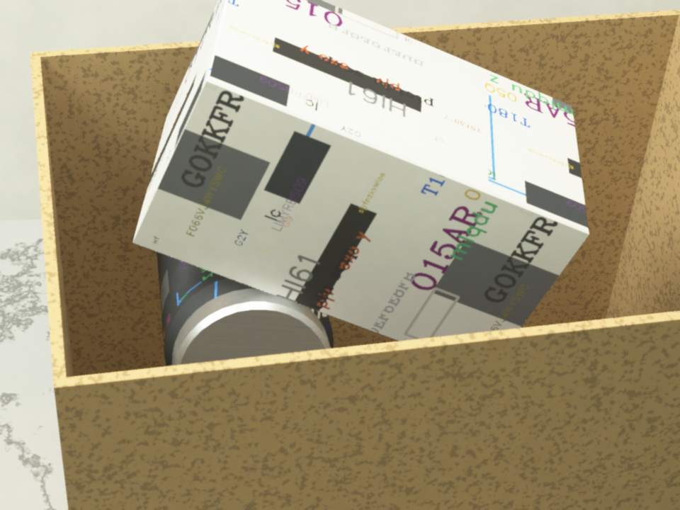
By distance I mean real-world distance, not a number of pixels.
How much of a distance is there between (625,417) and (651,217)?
8.05 inches

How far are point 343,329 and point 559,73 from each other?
0.594 ft

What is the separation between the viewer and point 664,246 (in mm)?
690

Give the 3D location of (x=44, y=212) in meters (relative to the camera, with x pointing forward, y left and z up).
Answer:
(0.517, 0.109, 0.016)

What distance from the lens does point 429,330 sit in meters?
0.546

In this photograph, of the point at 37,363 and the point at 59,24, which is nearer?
the point at 37,363

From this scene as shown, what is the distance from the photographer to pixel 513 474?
53.0cm

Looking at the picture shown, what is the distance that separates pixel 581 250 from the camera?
0.738m

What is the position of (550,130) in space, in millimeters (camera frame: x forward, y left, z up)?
(553, -83, 49)

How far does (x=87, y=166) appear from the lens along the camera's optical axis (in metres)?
0.638

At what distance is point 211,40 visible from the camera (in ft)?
1.700

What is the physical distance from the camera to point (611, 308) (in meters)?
0.766

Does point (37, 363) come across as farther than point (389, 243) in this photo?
Yes

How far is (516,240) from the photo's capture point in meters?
0.515

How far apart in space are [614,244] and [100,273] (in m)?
0.269

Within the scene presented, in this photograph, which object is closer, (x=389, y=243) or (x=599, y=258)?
(x=389, y=243)

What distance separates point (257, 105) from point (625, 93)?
0.834 ft

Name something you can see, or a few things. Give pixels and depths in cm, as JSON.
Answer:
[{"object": "box", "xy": [364, 174], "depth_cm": 50.0}]
